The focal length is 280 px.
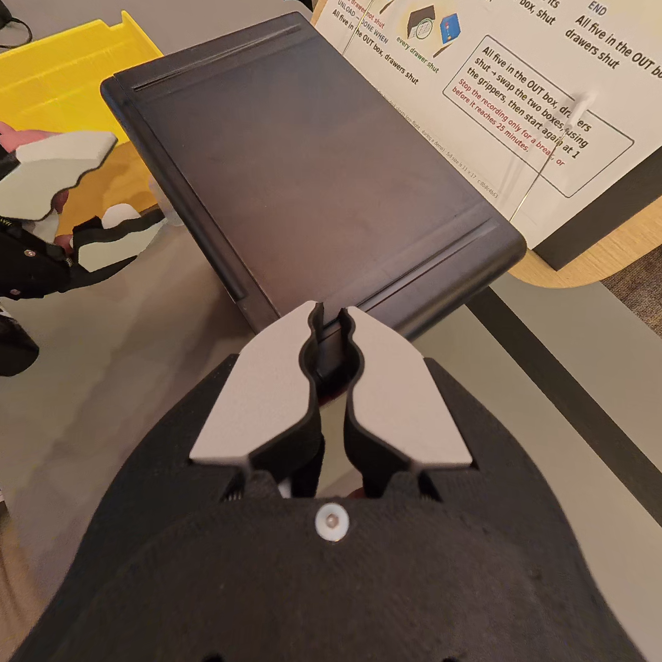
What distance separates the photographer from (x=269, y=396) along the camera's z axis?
7.9 centimetres

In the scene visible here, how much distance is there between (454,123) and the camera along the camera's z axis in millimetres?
219

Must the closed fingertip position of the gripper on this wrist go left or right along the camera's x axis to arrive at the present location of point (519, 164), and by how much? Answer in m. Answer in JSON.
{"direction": "right", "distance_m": 0.138}

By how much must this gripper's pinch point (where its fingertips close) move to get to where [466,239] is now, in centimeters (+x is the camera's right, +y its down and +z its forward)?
(7.8, -4.3, 1.8)

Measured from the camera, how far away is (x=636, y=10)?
162mm

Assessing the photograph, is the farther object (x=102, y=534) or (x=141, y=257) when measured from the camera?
(x=141, y=257)

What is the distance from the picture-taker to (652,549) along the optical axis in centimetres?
30.6

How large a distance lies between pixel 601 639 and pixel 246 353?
9.4 cm

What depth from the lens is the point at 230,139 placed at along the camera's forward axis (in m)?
0.176

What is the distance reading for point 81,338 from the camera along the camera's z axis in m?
0.353

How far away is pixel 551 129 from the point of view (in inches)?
7.56

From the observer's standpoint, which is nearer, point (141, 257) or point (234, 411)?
point (234, 411)

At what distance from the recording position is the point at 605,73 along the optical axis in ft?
0.570

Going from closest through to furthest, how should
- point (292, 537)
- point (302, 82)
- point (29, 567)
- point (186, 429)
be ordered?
point (292, 537) < point (186, 429) < point (302, 82) < point (29, 567)

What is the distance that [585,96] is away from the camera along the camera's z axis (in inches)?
7.09

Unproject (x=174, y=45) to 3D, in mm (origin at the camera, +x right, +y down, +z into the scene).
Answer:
(-294, -536, 521)

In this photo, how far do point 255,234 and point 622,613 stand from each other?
1.665ft

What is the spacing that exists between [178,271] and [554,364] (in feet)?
1.706

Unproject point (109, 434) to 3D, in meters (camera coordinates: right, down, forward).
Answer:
(-0.256, 0.120, 0.322)

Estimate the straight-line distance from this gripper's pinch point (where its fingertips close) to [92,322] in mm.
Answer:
377

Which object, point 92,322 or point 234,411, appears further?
point 92,322

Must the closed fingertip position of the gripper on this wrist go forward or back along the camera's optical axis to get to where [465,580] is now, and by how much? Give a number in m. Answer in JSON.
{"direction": "back", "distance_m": 0.101}

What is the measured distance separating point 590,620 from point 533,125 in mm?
265

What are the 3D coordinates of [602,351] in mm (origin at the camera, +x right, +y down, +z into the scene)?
(362, 27, 371)

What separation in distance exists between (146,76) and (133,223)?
0.348 feet

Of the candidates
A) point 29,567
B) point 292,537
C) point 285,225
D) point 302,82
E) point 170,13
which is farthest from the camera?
point 170,13

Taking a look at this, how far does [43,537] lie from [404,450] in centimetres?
43.3
